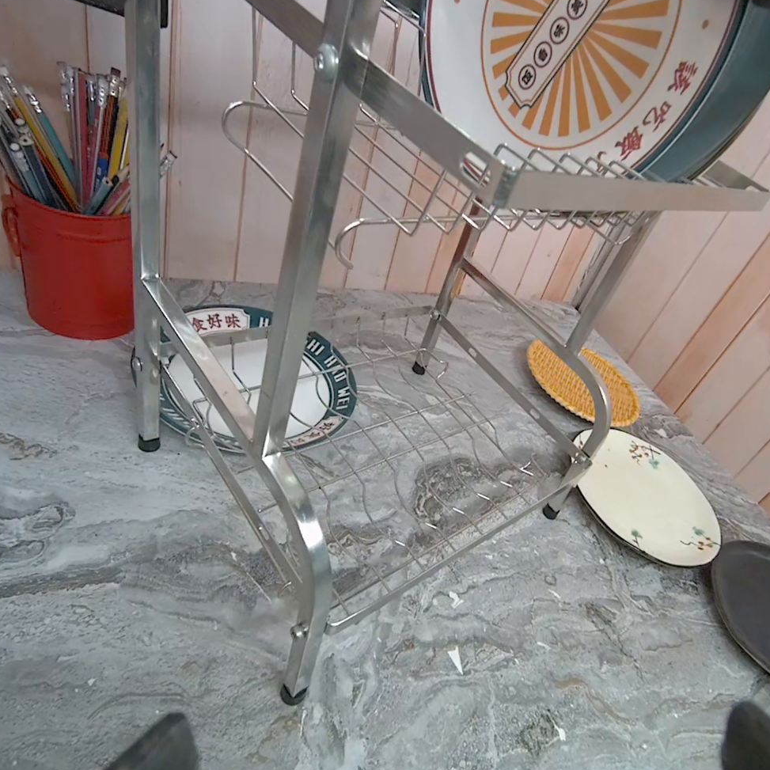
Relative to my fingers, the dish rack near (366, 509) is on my left.
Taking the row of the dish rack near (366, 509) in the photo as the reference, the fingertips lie below it.
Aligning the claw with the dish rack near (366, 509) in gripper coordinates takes 7.8 cm to the left and 18.4 cm down.
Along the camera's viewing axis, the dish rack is 47.8 cm out.
